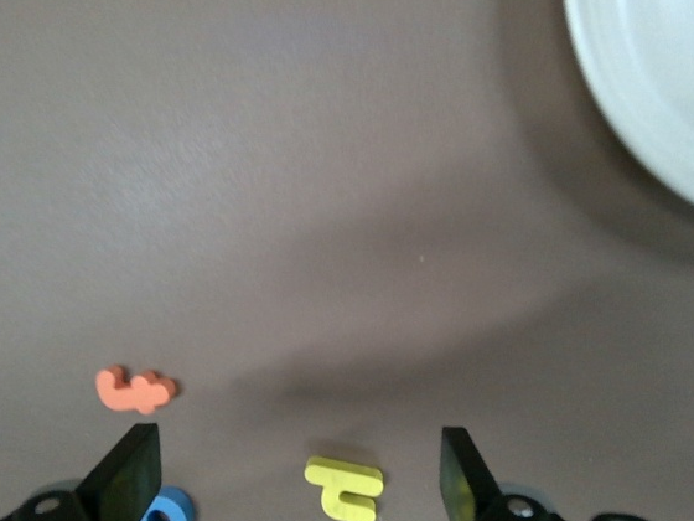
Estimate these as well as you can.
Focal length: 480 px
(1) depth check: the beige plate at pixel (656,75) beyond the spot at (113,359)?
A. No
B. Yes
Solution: A
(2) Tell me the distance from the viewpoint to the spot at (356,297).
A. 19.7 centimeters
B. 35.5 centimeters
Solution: A
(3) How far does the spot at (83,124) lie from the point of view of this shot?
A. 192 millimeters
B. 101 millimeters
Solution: A
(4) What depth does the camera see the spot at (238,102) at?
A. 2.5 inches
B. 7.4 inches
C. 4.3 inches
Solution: B
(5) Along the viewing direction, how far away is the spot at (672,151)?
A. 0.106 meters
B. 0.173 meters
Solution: B
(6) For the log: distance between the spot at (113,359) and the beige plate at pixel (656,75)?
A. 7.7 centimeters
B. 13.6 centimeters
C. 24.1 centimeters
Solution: C
